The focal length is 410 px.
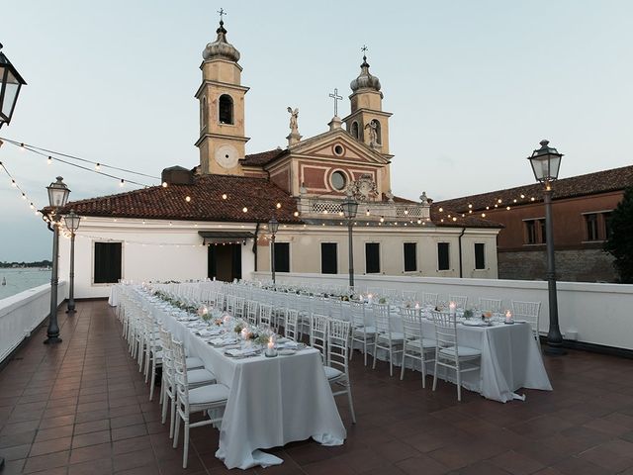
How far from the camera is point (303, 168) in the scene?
23.5 metres

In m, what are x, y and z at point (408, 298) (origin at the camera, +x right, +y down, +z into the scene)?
(2.12, 1.40, 9.34)

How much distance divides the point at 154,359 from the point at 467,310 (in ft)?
14.3

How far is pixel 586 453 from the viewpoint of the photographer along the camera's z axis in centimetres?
346

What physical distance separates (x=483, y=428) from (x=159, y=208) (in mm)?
16695

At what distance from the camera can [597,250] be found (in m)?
24.6

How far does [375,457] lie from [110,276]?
51.6 ft

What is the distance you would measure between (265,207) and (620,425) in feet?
59.5

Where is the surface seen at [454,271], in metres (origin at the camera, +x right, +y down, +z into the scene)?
(8.27, 2.05, 24.38)

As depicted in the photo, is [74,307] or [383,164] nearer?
[74,307]

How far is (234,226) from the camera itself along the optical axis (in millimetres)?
18969

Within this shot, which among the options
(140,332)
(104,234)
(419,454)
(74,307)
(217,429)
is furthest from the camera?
(104,234)

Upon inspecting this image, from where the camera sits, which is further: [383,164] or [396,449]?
[383,164]

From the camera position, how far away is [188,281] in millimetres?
15367

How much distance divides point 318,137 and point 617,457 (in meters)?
21.9

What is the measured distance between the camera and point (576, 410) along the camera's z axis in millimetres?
4441

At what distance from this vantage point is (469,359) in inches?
205

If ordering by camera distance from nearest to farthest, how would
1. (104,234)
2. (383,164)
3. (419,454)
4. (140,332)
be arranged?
(419,454)
(140,332)
(104,234)
(383,164)

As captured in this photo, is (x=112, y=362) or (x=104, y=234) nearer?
(x=112, y=362)

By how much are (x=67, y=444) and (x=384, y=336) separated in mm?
4249

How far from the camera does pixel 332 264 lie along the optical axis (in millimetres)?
21188

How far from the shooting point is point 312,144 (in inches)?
929

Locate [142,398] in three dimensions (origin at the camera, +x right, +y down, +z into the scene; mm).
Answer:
(-2203, 2040, 5160)
